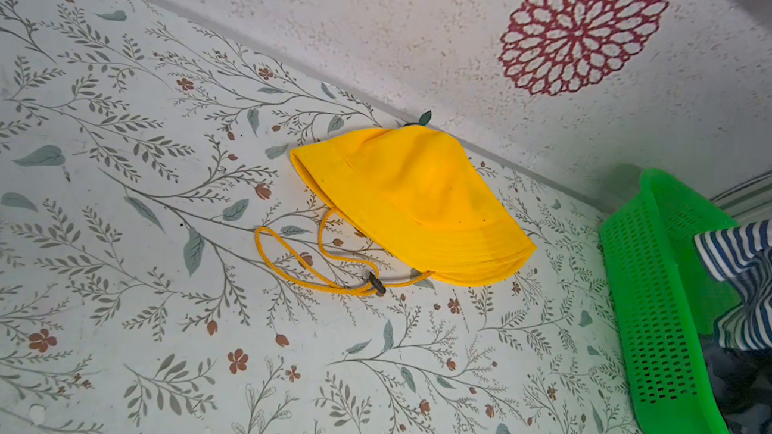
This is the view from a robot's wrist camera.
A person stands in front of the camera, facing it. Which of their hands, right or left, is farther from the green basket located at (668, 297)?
right
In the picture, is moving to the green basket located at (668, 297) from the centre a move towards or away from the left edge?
away from
